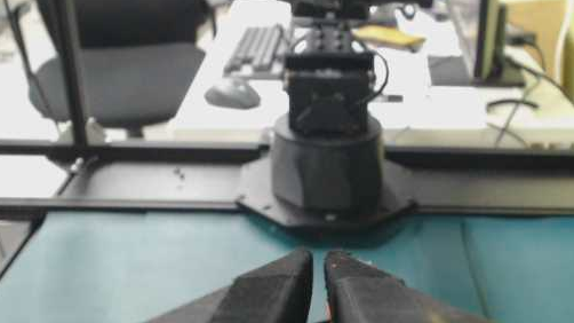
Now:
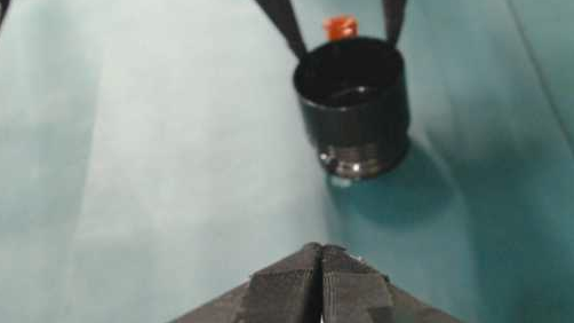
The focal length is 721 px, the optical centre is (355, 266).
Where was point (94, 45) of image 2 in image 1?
[110, 274]
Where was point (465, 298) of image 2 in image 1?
out of view
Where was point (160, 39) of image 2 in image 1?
[172, 283]
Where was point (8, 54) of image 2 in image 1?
[29, 265]
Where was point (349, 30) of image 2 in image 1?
hidden
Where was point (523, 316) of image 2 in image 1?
out of view
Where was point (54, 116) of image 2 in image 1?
out of view
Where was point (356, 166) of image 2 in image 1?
out of view
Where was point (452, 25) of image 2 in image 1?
out of view
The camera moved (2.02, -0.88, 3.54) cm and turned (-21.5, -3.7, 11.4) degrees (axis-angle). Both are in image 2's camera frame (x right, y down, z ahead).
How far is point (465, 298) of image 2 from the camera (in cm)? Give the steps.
Match in image 1: out of view, so can't triangulate
Depth ≈ 41.0 cm
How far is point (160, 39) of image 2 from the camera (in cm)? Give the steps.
Match in image 1: (172, 283)
Lens distortion: small
Corrected for the turn = (172, 283) rotated by (21.5, 3.7, -11.4) degrees = (192, 39)
Shift in x = 192 - 160 = 32 px
Pixels from centre = 192 - 355 = -163 px
Depth = (focal length × move right - pixels from centre × move ahead) / shift = (721 × 2.02 - (-163) × 3.54) / 32 = (1456.42 - (-577.02)) / 32 = 2033.44 / 32 = 63.5 cm
